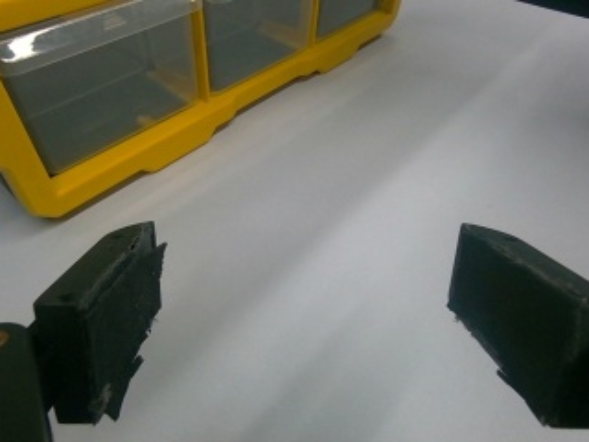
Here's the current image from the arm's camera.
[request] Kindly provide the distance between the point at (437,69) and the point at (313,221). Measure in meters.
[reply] 0.239m
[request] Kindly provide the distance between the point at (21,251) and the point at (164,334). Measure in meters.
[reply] 0.102m
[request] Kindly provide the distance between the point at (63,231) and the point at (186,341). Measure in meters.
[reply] 0.107m
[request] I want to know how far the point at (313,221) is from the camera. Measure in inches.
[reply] 9.9in
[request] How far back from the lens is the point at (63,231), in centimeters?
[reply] 23.0cm
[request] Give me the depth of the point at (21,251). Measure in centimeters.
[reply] 21.8cm
